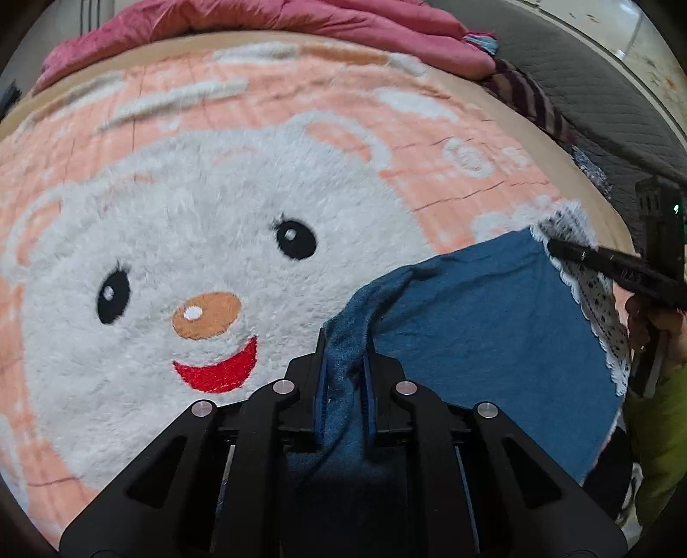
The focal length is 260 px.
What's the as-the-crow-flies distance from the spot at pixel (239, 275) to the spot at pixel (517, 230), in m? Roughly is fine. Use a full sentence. The 3D distance between the spot at pixel (239, 275) and the spot at pixel (517, 230) comes to 0.24 metres.
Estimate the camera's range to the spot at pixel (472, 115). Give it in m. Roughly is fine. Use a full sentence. The spot at pixel (472, 115) sits 0.37 metres from the camera.
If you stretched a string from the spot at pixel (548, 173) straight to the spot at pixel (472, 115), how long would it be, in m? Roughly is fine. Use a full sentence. Between the spot at pixel (548, 173) and the spot at pixel (472, 115), the distance is 0.19 metres.
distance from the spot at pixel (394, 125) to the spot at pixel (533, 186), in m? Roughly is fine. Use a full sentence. The real-world distance between the spot at pixel (394, 125) and the spot at pixel (533, 186) is approximately 0.22 metres.
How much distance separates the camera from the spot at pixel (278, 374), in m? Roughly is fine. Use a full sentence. The spot at pixel (278, 374) is at a depth of 0.11 metres.
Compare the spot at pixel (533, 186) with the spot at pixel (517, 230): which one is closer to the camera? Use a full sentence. Between the spot at pixel (533, 186) and the spot at pixel (517, 230), the one closer to the camera is the spot at pixel (517, 230).
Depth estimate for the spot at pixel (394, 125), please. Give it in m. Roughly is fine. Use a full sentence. The estimated depth of the spot at pixel (394, 125) from the camera is 0.26 metres.
